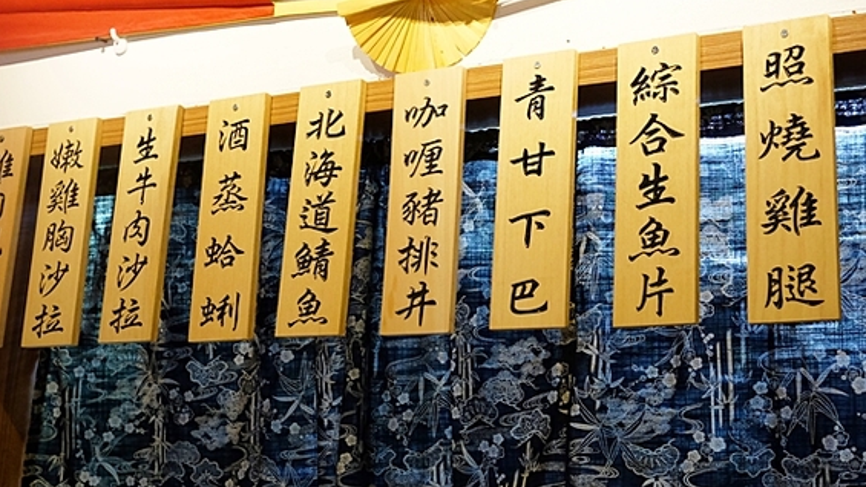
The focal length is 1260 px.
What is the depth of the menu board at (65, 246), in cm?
168.1
